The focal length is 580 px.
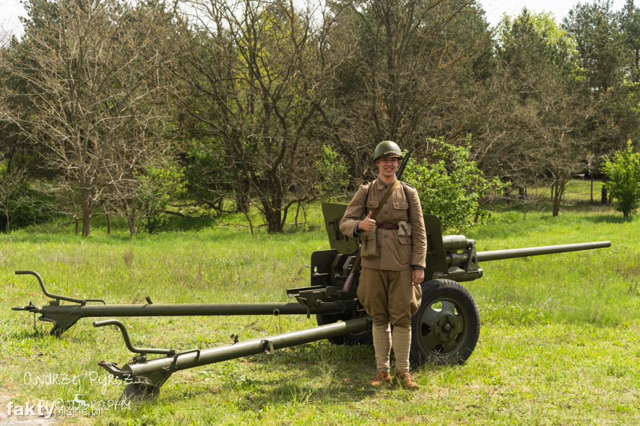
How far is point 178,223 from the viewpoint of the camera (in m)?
33.2

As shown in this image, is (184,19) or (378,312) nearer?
(378,312)

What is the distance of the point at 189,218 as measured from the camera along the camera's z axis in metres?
33.7

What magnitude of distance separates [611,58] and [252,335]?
42.2 metres

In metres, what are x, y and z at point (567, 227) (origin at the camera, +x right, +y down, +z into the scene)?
(11.70, 0.66, 27.58)

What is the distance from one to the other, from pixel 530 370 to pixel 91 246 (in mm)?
12648

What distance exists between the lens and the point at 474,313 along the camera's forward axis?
18.6 feet

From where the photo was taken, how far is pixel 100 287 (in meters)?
8.74

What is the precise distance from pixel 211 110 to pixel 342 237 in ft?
68.1

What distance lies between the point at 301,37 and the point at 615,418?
2089 cm

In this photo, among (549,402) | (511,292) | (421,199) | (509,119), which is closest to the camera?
(549,402)

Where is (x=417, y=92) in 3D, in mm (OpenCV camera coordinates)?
(3984, -4926, 23797)

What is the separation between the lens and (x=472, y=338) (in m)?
5.70

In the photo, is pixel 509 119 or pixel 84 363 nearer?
pixel 84 363

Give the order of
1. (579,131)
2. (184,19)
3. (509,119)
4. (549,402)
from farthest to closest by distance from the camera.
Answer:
1. (579,131)
2. (509,119)
3. (184,19)
4. (549,402)

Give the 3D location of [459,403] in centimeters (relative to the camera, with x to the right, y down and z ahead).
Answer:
(112, 153, 468)

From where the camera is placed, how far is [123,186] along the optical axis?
23.3 meters

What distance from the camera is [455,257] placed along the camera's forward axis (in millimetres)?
5914

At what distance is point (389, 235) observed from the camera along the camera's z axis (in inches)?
195

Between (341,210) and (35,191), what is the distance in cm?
3226

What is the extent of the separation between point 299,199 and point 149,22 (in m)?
9.57

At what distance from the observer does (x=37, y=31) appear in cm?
2428
